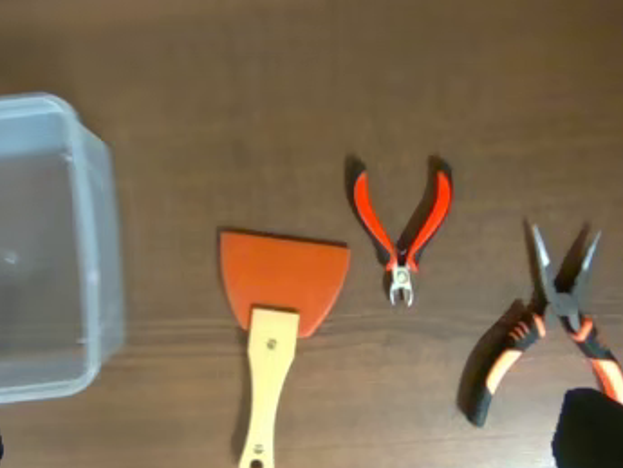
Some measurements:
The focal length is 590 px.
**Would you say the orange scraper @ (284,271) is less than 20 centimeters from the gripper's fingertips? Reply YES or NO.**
NO

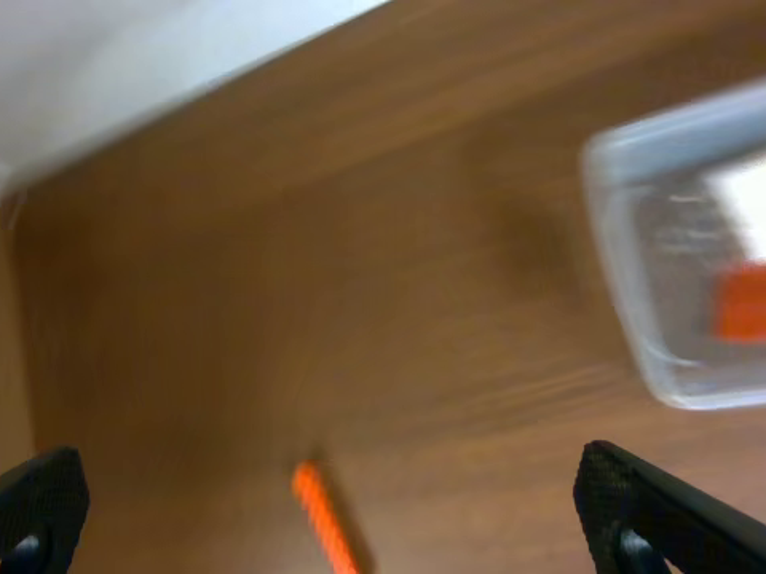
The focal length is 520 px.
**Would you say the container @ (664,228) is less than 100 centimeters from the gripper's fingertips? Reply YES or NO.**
YES

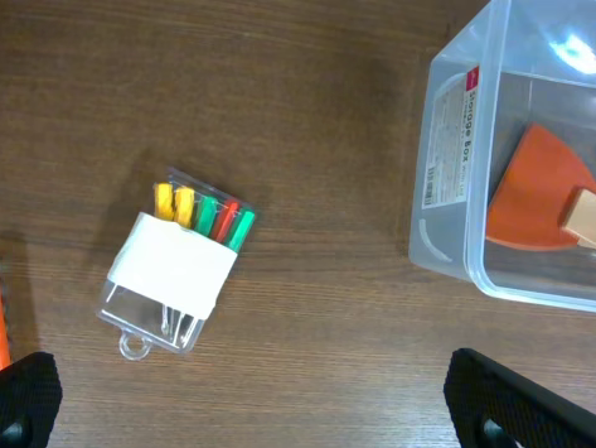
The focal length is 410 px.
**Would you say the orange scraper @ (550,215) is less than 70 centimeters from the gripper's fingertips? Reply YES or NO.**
YES

